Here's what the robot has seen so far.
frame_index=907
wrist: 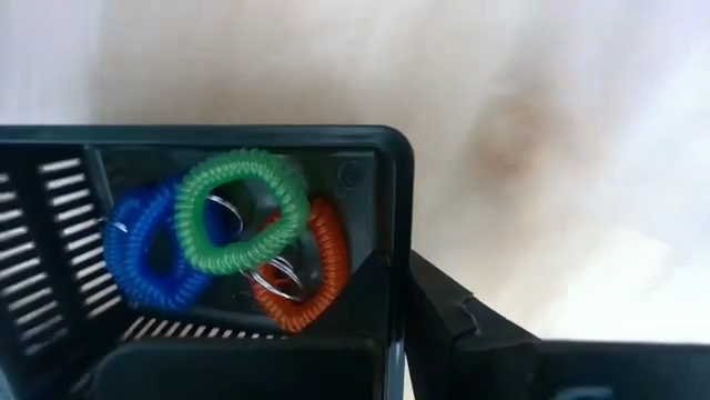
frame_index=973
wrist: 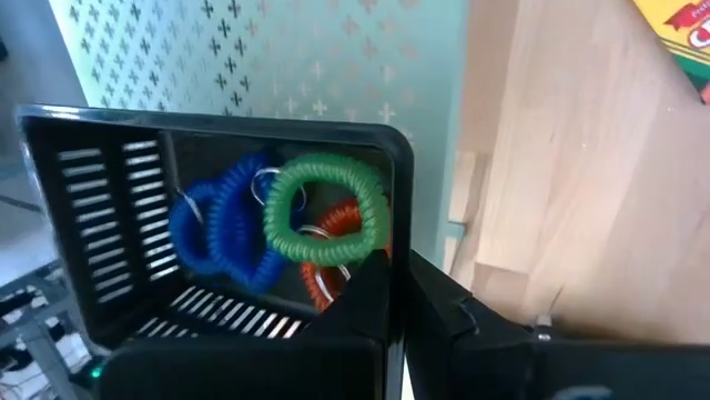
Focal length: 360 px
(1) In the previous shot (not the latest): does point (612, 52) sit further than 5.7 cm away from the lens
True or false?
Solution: true
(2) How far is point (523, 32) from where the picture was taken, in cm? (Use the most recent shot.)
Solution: 24.1
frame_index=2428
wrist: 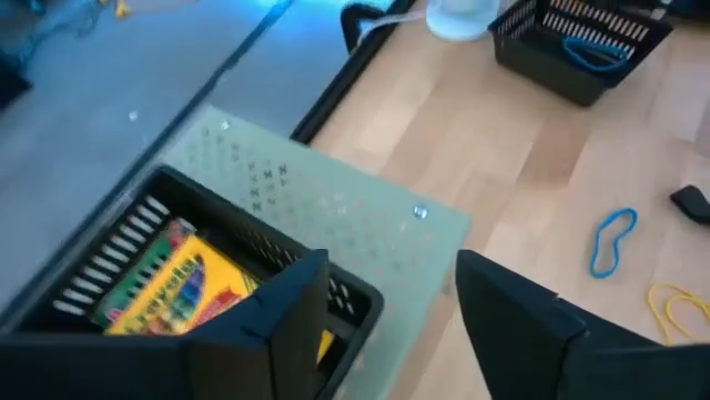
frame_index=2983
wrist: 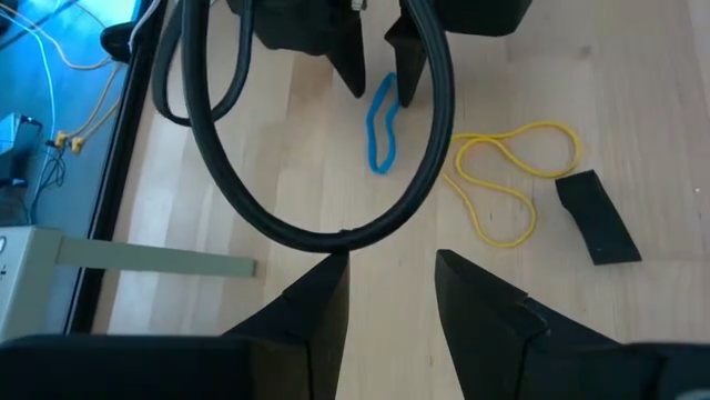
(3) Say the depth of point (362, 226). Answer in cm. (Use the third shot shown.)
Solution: 22.5
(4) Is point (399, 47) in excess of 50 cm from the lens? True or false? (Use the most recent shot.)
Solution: false
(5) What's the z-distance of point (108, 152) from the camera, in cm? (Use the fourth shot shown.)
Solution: 43.0
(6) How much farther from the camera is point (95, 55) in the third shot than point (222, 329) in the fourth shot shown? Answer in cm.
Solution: 177.5
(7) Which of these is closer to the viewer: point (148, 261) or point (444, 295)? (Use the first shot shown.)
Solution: point (444, 295)
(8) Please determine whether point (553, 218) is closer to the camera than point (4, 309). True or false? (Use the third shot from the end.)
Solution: true
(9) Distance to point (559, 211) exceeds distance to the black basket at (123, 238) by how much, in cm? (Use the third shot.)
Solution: 15.9
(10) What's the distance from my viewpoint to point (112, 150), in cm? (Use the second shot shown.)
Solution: 19.3
